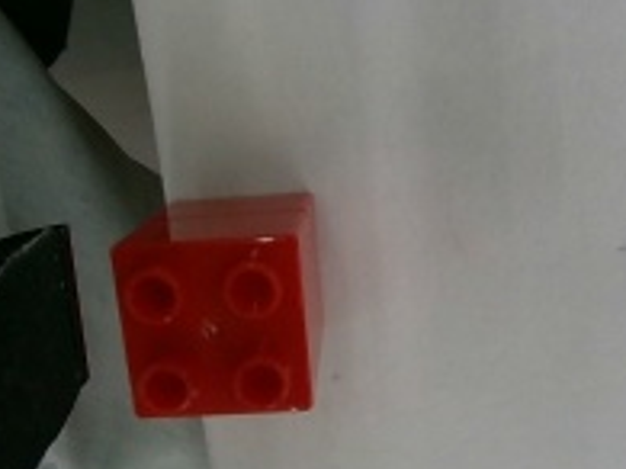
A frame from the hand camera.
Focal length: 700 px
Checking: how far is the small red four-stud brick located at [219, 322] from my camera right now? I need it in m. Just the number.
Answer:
0.119
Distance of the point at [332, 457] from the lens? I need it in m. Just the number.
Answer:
0.168
